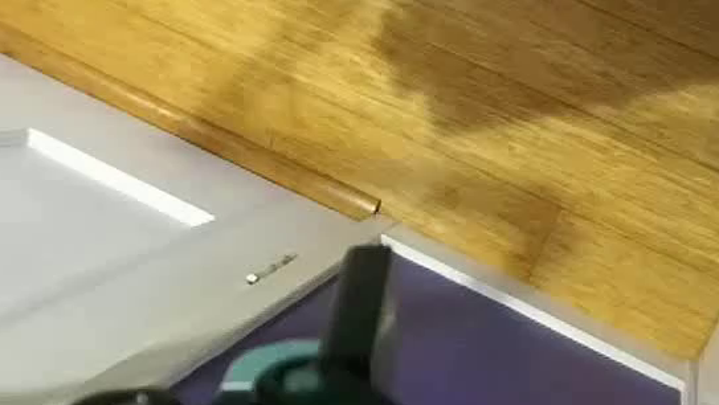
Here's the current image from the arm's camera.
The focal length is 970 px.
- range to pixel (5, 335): 0.9 meters
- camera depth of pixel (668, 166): 1.2 meters
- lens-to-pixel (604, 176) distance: 1.3 meters
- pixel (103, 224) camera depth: 1.1 meters
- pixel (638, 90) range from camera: 1.2 meters
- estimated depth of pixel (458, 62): 1.3 meters
